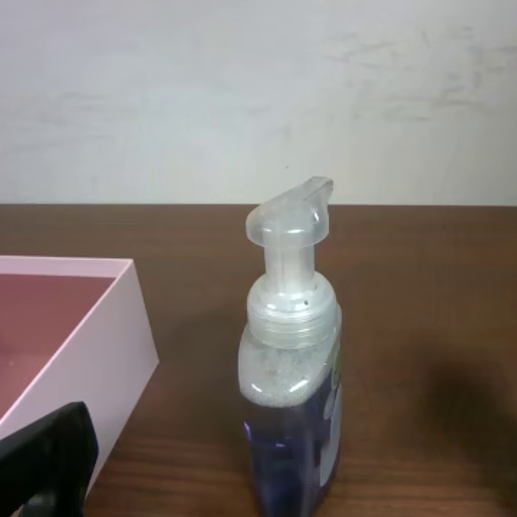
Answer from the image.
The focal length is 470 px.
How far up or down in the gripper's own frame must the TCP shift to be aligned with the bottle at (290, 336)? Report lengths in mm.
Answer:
42 millimeters down
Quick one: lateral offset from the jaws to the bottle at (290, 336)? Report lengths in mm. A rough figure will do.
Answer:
12 millimeters left
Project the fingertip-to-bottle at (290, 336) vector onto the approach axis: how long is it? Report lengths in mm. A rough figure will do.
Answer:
95 millimeters
